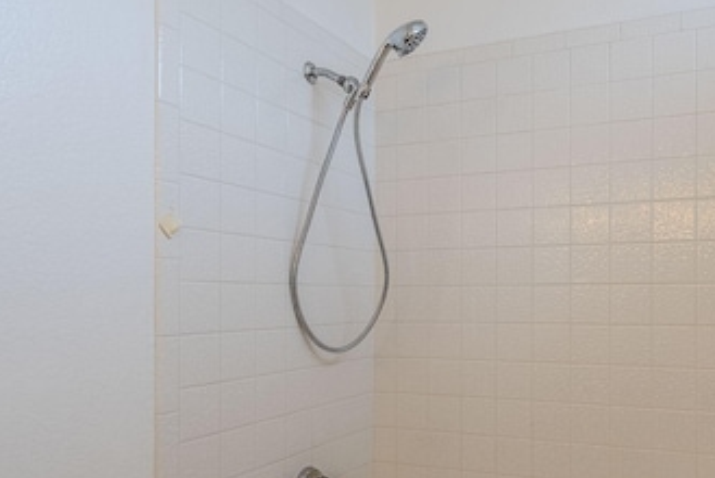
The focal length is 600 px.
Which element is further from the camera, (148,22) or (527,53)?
(527,53)

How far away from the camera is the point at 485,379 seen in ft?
5.37

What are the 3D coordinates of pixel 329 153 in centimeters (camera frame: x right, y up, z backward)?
(-5, 21, -158)

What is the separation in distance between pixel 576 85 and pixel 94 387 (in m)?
1.31

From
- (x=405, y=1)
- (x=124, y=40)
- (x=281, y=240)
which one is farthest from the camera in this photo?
(x=405, y=1)

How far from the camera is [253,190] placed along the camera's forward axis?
4.76 ft

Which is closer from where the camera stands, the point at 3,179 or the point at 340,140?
the point at 3,179

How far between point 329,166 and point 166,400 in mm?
751

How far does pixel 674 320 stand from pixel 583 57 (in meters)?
0.74

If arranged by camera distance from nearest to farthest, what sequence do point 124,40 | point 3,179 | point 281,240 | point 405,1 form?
point 3,179 → point 124,40 → point 281,240 → point 405,1

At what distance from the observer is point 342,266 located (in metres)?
1.72

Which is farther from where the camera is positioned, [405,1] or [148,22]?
[405,1]

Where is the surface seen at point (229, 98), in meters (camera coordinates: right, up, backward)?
(-0.25, 0.29, -1.41)

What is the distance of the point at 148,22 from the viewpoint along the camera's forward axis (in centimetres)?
127

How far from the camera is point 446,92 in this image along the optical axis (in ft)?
5.87

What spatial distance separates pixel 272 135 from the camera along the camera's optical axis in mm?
1524

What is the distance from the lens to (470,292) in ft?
5.53

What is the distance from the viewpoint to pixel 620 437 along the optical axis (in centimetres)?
142

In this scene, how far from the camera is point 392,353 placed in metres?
1.80

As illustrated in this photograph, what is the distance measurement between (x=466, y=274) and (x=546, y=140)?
1.43ft

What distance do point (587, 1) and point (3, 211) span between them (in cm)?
140

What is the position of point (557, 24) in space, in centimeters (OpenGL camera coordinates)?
(55, 58, -163)

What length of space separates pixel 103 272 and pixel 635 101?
1262mm
